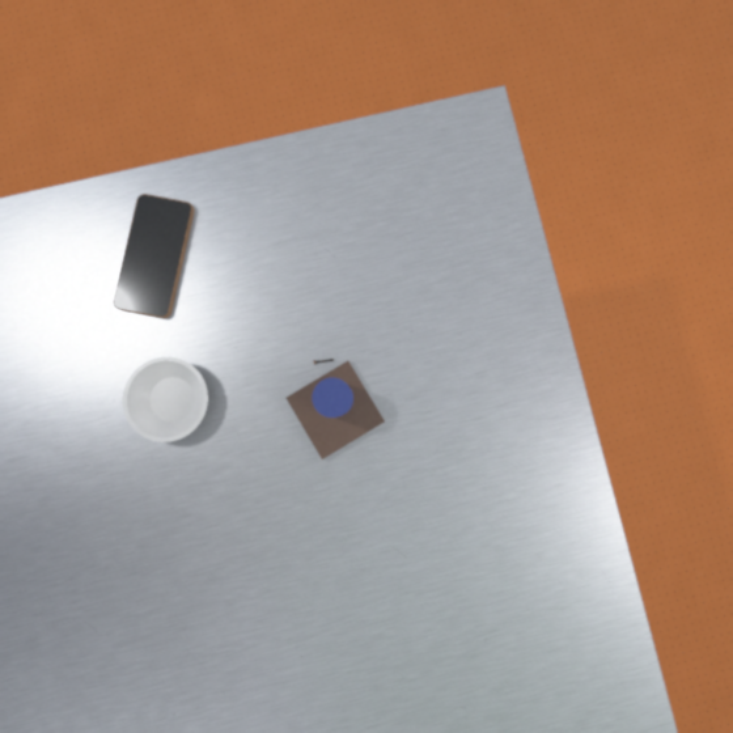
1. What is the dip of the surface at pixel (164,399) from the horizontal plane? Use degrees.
0
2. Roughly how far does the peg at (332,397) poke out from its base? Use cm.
6.1
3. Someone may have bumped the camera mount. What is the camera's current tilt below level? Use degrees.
85
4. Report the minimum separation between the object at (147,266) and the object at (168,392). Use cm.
5.1
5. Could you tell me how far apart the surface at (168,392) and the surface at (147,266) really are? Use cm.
15.0
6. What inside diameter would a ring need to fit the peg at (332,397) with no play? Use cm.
4.1
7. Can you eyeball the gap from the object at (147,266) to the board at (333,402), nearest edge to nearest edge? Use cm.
16.9
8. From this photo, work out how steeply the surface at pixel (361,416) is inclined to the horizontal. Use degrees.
0
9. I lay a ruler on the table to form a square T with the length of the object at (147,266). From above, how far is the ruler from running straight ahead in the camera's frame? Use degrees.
79
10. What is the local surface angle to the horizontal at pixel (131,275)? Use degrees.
0
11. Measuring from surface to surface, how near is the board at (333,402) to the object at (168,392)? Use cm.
8.6
